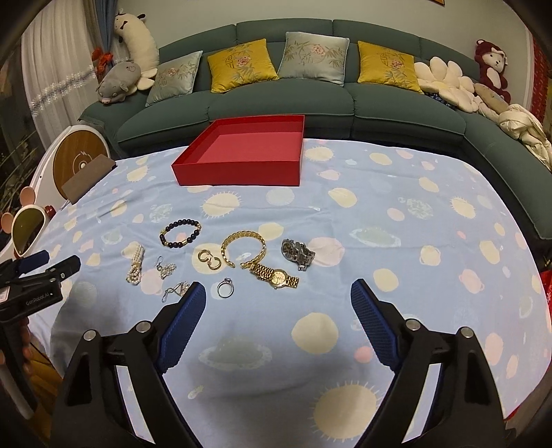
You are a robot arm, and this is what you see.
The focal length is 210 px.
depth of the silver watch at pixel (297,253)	25.2 centimeters
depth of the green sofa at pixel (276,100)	87.8 centimeters
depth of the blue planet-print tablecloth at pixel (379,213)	29.9 centimeters
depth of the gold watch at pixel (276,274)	24.2 centimeters
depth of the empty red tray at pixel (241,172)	35.2 centimeters
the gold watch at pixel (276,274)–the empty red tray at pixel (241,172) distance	19.3 centimeters
